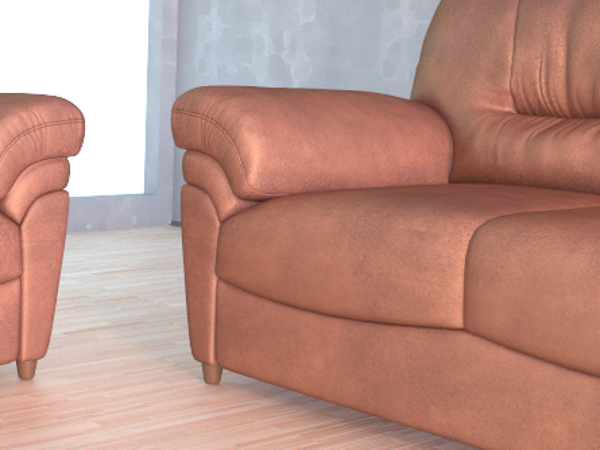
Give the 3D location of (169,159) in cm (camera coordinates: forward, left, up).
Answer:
(535, 59, 29)

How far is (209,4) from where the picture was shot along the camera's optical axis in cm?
514

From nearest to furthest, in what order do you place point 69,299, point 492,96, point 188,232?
point 188,232 < point 492,96 < point 69,299

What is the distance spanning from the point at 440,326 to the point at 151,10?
344 centimetres

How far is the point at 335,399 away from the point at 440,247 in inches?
15.9

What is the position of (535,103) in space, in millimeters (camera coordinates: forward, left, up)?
(2839, -543, 285)

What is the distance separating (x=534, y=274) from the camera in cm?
200

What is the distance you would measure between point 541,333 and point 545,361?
60mm

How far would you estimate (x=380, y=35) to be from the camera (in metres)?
4.48

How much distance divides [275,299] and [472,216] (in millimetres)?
476

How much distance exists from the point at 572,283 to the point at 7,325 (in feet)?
3.90

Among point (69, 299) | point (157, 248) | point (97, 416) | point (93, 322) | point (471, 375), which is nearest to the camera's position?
point (471, 375)

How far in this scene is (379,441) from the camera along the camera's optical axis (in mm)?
2306

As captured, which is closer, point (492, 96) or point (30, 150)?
point (30, 150)

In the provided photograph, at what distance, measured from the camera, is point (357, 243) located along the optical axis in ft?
7.41

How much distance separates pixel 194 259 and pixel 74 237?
7.66 ft

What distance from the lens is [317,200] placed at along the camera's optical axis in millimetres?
2390

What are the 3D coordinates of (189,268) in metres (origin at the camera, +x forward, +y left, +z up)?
(2.63, 0.24, -0.10)

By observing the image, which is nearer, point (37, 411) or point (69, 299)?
point (37, 411)

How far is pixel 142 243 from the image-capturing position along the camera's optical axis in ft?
15.7

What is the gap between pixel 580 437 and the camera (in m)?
1.98

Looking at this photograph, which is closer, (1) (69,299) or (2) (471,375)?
(2) (471,375)

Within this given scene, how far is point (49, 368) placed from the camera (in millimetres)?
2704
